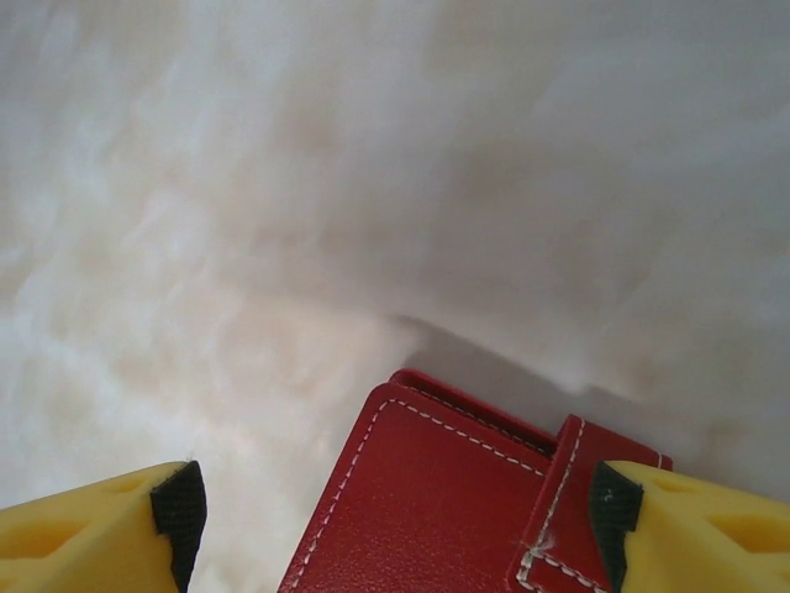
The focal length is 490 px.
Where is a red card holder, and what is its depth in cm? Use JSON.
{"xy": [451, 494], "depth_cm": 10.4}
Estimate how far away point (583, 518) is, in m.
0.095
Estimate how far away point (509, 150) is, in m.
0.108
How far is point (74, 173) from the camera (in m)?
0.168
